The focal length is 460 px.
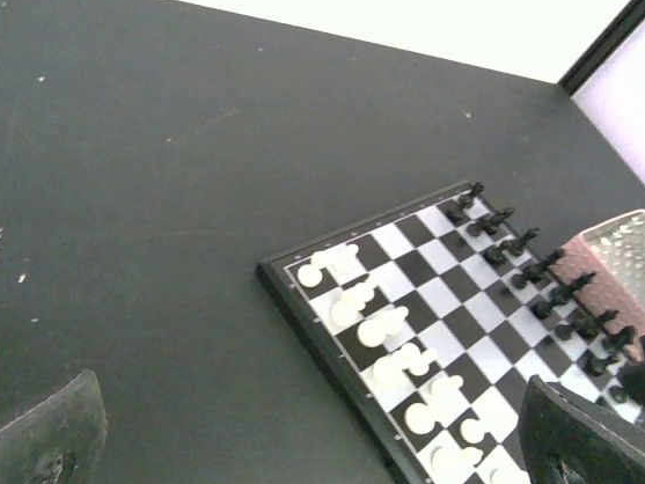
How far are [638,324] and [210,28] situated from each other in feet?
1.819

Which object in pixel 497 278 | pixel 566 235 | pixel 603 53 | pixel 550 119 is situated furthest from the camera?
pixel 603 53

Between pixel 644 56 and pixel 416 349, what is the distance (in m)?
0.756

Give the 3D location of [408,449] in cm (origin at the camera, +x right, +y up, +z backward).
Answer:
(5.6, -13.5, -29.3)

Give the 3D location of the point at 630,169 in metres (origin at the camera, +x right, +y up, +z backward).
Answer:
(0.495, 0.116, -0.736)

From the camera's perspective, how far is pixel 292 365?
1.037 feet

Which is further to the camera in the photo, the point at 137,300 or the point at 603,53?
the point at 603,53

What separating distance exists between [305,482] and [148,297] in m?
0.157

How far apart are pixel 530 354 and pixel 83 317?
1.135 ft

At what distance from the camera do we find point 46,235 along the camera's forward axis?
12.05 inches

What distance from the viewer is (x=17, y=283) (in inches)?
11.01

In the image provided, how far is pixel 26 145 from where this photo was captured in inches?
13.50

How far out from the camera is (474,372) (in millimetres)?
351

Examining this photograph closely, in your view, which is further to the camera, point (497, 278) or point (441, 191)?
point (441, 191)

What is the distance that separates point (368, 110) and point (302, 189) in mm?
183

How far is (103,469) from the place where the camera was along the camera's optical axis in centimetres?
23.9

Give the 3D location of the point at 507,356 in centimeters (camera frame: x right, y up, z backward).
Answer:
(15.2, -9.4, -37.4)

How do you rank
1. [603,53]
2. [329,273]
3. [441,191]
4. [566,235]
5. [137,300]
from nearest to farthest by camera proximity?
[137,300] < [329,273] < [441,191] < [566,235] < [603,53]

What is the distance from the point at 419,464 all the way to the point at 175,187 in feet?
0.907

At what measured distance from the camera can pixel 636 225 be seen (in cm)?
56.2

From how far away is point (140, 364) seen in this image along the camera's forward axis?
279 millimetres

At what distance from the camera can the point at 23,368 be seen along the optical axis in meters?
0.253

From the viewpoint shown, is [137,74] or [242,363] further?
[137,74]
